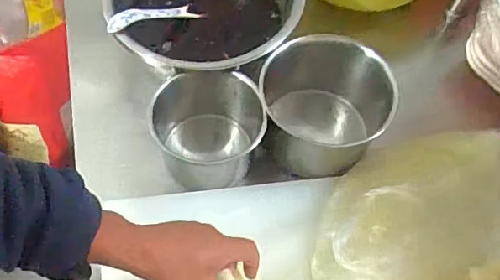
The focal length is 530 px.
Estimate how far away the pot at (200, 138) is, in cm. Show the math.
Endpoints: (207, 72), (207, 190)
Actual size: about 15.1 cm
Apparent size = 190 - 72 = 118 px
Depth = focal length * actual size / apparent size = 530 * 15.1 / 118 = 67.8 cm
